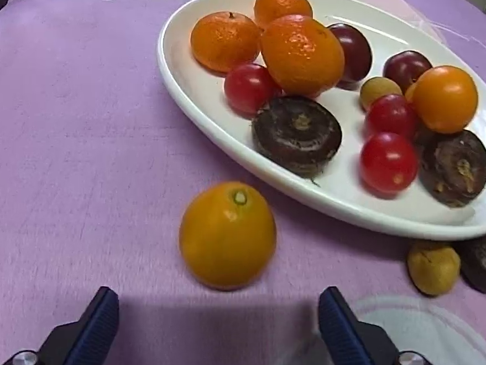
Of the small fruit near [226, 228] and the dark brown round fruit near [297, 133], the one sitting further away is the dark brown round fruit.
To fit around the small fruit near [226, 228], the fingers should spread 0.035 metres.
